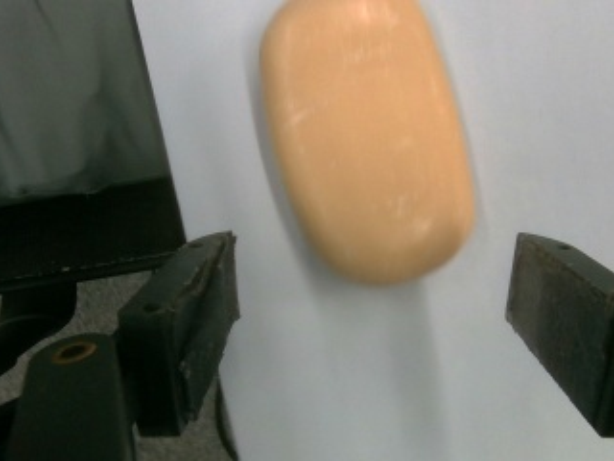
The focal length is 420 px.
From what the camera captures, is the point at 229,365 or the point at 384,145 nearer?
the point at 384,145

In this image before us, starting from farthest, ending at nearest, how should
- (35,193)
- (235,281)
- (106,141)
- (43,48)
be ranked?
(35,193)
(106,141)
(43,48)
(235,281)

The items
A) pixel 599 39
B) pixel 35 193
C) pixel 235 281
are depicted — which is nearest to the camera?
pixel 235 281

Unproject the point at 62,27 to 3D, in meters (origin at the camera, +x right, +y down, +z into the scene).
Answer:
(-0.117, -0.097, 0.207)

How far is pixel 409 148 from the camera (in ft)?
0.408

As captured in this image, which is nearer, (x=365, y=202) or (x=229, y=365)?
(x=365, y=202)

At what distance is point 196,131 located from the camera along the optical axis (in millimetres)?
149

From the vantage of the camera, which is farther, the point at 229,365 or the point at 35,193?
the point at 35,193

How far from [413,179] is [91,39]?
180mm

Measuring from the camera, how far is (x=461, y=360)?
156 millimetres

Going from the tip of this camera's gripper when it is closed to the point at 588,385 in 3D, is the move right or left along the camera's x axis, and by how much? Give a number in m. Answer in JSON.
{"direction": "right", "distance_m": 0.033}

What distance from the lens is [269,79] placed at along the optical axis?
0.129 m

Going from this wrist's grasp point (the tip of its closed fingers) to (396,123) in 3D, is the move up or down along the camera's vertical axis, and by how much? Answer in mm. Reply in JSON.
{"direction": "up", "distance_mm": 39}

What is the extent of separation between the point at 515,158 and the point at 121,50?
0.629ft

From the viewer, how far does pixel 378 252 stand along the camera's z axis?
124 millimetres

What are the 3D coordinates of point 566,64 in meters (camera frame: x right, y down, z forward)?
(0.094, -0.060, 0.144)

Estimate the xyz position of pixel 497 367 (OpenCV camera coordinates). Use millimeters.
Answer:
(74, 53, 156)

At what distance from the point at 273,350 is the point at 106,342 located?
9.5 centimetres

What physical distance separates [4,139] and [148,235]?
10.2 cm

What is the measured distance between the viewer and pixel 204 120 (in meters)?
0.149

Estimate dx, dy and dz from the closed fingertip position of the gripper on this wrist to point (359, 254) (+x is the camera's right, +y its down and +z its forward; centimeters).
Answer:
(0.0, 0.1, 1.3)

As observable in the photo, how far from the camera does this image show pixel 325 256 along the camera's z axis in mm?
129

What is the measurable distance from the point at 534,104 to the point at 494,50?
0.024 metres

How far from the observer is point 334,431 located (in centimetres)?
16.0

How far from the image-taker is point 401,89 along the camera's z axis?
125mm

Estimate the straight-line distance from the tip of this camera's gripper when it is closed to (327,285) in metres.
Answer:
0.046

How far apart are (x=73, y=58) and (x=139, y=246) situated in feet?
0.444
